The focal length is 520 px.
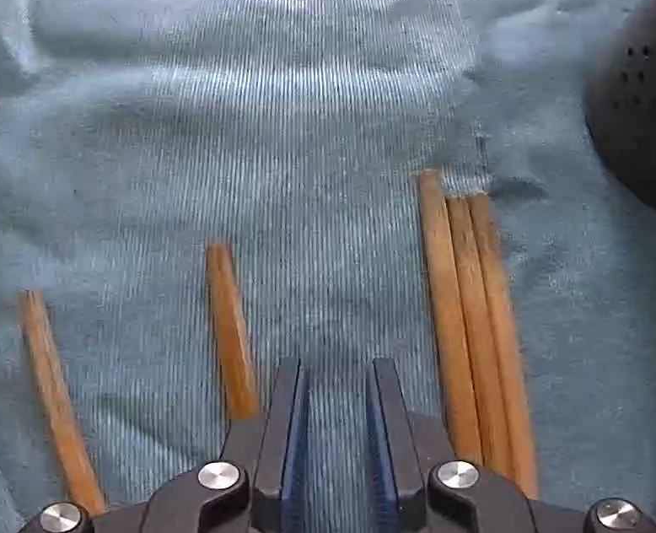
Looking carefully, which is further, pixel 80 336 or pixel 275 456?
pixel 80 336

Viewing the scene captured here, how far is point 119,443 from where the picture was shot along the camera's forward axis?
11.9 cm

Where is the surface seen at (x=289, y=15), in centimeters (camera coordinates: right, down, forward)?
(-1.4, -9.0, 17.0)

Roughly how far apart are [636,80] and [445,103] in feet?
0.212

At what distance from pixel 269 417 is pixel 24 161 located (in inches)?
4.46

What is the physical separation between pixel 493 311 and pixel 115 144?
122 millimetres

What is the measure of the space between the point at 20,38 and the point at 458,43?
0.545ft

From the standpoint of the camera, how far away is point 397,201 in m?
0.149

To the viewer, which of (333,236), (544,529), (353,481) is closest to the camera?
(544,529)

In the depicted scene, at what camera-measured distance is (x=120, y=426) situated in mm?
120

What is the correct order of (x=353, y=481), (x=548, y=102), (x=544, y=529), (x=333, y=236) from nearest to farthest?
1. (x=544, y=529)
2. (x=353, y=481)
3. (x=333, y=236)
4. (x=548, y=102)

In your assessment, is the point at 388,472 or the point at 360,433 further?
the point at 360,433

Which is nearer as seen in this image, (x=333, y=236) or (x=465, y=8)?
(x=333, y=236)

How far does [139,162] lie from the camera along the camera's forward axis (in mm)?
145

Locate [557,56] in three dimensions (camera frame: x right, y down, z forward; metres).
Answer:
(0.090, -0.082, 0.177)

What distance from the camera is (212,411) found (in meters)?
0.124

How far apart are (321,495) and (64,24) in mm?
181

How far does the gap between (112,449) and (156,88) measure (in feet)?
0.360

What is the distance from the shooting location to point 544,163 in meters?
0.159

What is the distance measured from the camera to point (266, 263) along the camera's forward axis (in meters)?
0.139

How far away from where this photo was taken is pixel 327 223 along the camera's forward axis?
0.144m

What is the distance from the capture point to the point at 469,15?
0.588 feet

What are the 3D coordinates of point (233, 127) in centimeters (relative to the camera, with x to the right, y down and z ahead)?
(-2.9, -4.2, 15.1)
